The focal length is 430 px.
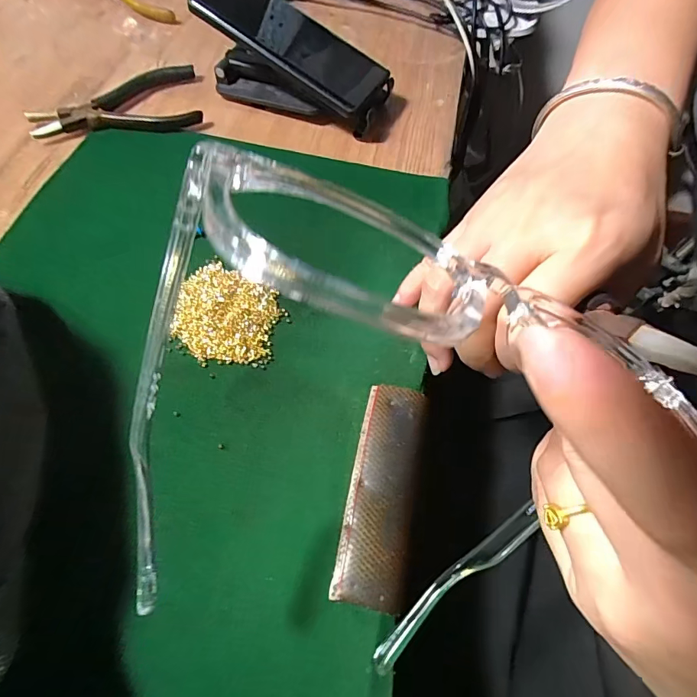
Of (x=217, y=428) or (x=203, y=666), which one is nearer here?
(x=203, y=666)

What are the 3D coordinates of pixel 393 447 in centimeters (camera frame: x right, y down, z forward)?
(2.6, 5.7, 24.5)

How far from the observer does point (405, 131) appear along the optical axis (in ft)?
1.267

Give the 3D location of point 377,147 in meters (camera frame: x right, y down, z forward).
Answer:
(0.025, -0.177, 0.375)

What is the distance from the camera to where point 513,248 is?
0.520 ft

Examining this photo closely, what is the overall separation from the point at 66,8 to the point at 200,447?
0.526 metres

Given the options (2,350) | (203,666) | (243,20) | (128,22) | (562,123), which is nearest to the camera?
(562,123)

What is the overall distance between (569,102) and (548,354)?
0.500ft

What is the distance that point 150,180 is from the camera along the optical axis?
338 mm

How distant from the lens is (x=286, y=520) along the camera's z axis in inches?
9.11

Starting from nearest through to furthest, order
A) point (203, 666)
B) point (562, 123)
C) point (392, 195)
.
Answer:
point (562, 123), point (203, 666), point (392, 195)

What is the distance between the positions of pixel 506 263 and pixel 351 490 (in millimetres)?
146

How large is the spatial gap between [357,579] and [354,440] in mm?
72

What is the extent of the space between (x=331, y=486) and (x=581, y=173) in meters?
0.190

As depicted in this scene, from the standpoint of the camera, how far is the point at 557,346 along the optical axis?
8.0 cm

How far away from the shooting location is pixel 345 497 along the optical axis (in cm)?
23.6

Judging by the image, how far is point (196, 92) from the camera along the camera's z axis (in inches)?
15.77

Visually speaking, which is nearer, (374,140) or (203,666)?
(203,666)

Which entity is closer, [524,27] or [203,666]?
[203,666]

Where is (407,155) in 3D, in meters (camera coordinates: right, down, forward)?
(0.051, -0.167, 0.368)

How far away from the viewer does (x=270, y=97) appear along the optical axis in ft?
1.277

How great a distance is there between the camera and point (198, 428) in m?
0.251

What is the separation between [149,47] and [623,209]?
486 millimetres
